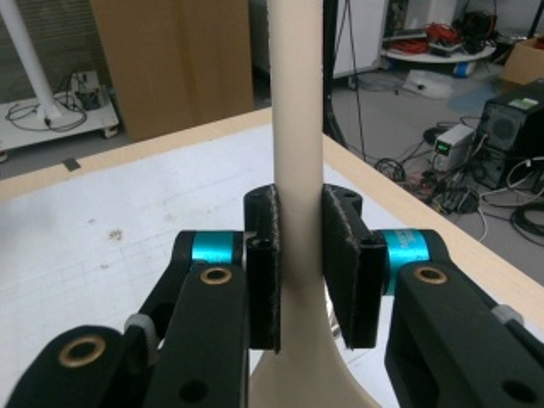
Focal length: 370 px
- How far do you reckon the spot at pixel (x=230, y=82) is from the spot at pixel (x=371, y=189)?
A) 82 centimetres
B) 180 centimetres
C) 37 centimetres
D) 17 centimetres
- B
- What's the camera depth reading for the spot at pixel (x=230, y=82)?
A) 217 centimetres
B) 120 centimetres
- A
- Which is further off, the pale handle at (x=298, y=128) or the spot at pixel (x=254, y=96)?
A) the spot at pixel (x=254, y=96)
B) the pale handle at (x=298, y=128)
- A
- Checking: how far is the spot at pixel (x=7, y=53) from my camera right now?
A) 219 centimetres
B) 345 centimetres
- A
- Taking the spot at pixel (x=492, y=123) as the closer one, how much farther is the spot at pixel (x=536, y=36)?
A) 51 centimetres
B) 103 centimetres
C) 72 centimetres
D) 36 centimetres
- C
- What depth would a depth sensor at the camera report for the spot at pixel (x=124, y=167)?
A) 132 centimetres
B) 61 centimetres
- B
